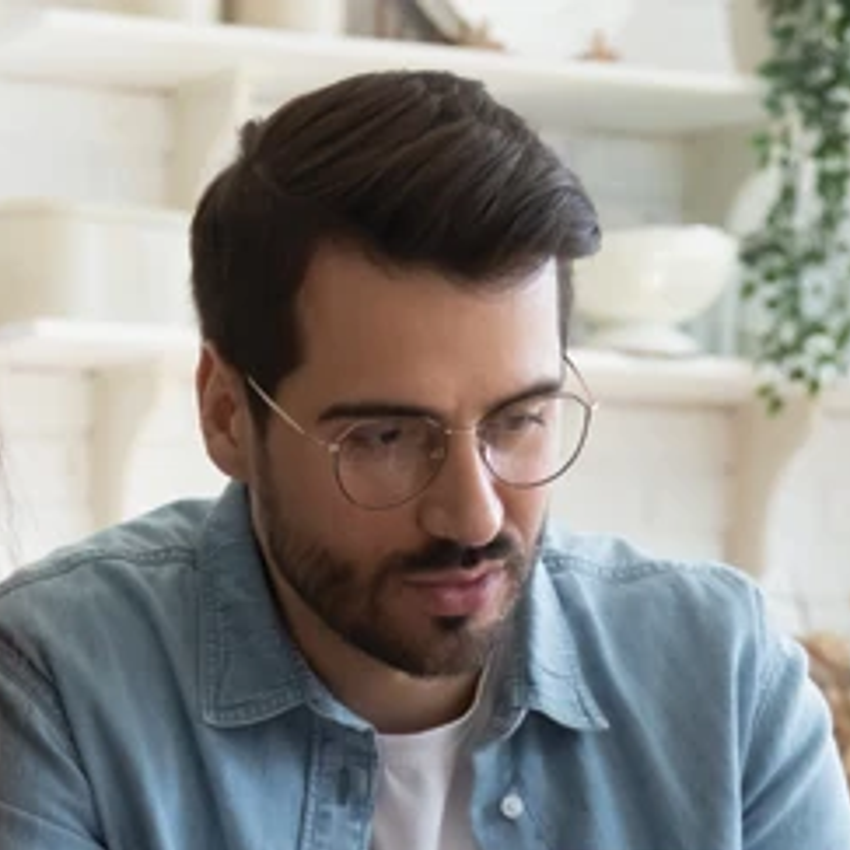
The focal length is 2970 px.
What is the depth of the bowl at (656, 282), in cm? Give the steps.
Edge pixels: (573, 281), (734, 281)
Real size ≈ 18.7 cm
Size in the image = 734 - 573 = 161 px
Distance = focal length * real size / size in the image = 2970 * 18.7 / 161 = 345.0 cm
